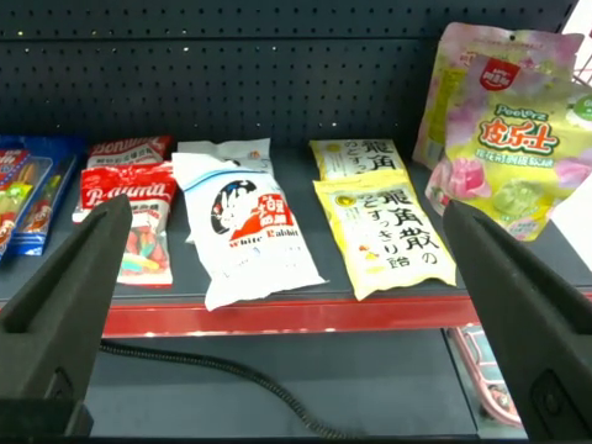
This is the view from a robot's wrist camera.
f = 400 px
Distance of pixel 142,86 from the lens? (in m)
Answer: 0.546 metres
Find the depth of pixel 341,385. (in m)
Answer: 0.724 metres
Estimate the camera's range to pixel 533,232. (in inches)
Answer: 20.3 inches
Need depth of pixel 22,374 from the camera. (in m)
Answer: 0.066 metres
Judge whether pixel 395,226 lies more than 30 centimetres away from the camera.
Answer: yes
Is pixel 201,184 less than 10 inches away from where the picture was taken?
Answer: no
